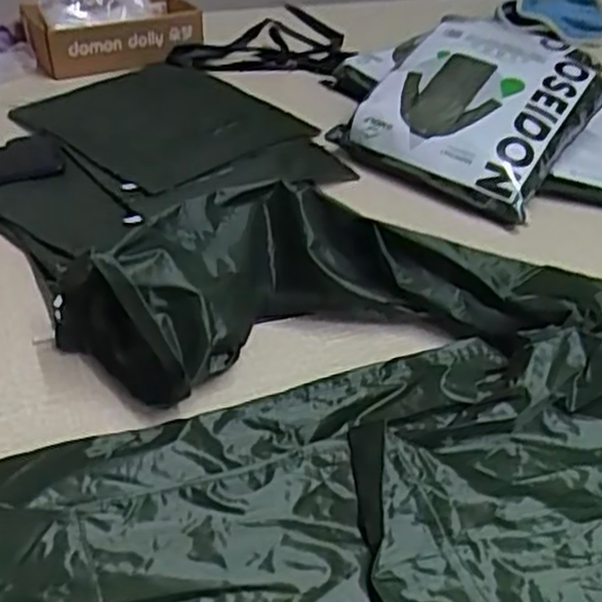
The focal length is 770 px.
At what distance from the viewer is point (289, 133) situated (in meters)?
0.98

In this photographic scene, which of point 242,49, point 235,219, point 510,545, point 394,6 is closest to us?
point 510,545

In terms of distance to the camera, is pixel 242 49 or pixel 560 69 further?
pixel 242 49

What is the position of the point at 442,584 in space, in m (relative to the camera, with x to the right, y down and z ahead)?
(0.092, 0.184, 0.494)

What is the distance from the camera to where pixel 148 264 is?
58.5cm

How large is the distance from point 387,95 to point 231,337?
52.7cm

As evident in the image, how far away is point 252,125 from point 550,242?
1.286 ft

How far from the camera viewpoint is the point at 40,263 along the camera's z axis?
716 millimetres

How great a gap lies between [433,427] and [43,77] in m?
0.70

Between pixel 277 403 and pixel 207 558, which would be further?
pixel 277 403

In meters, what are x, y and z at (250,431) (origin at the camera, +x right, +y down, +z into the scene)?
(-0.037, 0.096, 0.565)

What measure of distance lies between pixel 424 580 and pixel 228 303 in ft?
0.82

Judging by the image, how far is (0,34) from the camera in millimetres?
1014

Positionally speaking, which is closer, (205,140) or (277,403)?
(277,403)

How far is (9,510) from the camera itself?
1.586 ft

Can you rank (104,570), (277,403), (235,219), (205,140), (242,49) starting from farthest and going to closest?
(242,49), (205,140), (235,219), (277,403), (104,570)

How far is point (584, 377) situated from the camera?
0.62 metres

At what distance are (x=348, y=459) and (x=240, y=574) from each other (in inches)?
4.65

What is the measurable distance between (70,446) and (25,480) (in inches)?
1.60

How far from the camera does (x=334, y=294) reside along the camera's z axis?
2.261 feet

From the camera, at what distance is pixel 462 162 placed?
917 mm

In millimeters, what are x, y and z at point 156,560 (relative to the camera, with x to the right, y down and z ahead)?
(-90, 161, 478)

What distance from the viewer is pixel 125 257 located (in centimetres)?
57.9
